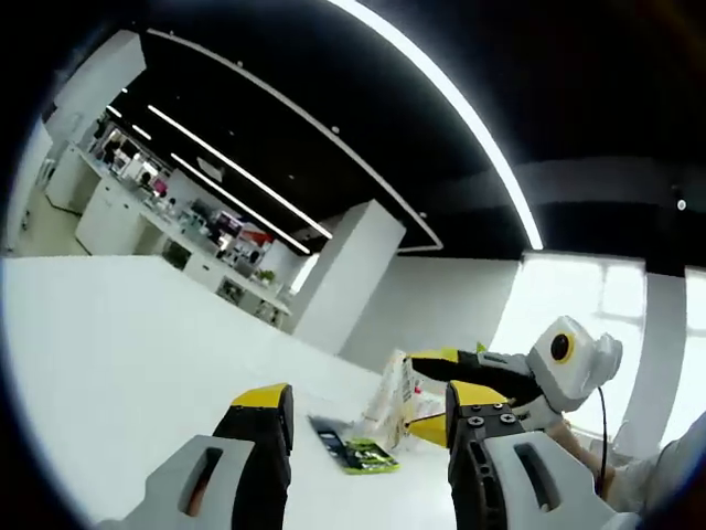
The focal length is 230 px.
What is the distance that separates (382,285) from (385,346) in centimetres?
114.3

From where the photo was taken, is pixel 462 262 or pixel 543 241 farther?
pixel 462 262

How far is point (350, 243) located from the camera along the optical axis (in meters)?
2.995

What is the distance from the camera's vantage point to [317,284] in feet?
9.583

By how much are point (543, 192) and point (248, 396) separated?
253.1 centimetres

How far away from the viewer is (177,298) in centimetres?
46.8

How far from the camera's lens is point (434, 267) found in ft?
11.257

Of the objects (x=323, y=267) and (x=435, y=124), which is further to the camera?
(x=323, y=267)

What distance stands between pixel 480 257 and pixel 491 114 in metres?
2.038

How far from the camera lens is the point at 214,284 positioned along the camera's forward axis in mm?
1884

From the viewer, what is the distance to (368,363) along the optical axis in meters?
3.307

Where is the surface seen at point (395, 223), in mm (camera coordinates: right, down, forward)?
(451, -789, 3302)

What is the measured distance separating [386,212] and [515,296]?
6.707 feet

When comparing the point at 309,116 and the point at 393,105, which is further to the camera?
the point at 309,116

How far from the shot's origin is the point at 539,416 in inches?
4.64

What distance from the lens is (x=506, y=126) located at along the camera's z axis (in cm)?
134.4

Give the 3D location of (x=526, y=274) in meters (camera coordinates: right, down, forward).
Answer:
(1.932, -0.047, 2.299)
